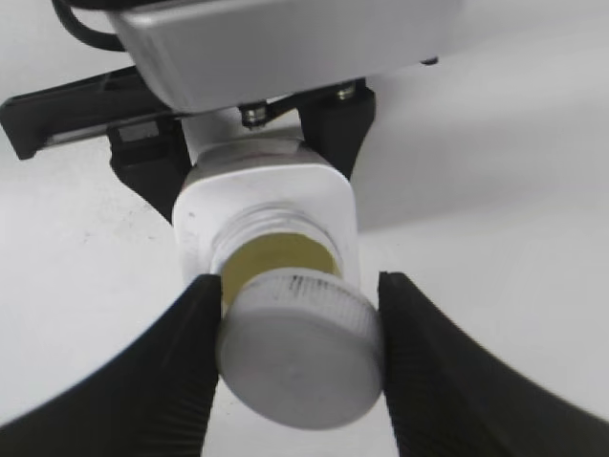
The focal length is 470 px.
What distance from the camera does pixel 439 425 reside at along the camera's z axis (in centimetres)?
7.5

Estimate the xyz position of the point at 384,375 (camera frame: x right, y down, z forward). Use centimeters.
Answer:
(1.7, 3.2, 10.4)

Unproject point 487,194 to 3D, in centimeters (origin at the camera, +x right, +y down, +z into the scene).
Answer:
(9.3, -1.7, 24.0)

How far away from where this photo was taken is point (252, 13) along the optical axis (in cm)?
8.4

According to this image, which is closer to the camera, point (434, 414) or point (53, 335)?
point (434, 414)

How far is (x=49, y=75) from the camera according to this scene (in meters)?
0.218

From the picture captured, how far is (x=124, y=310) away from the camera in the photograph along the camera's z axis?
249mm

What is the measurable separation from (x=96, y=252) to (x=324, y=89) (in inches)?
5.78

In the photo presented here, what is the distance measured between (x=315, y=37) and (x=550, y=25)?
0.177 metres

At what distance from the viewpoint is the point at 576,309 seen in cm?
26.0

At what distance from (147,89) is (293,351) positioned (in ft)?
0.327

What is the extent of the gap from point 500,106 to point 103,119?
6.99 inches

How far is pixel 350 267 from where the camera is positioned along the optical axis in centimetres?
15.4

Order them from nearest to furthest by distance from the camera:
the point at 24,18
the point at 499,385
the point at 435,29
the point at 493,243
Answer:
the point at 499,385 < the point at 435,29 < the point at 24,18 < the point at 493,243

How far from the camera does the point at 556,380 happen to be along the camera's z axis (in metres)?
0.274

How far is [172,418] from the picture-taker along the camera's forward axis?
8.0 centimetres

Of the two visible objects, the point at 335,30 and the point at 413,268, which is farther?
the point at 413,268

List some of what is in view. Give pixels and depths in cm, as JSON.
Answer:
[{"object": "cap", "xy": [298, 346], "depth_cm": 10.0}]
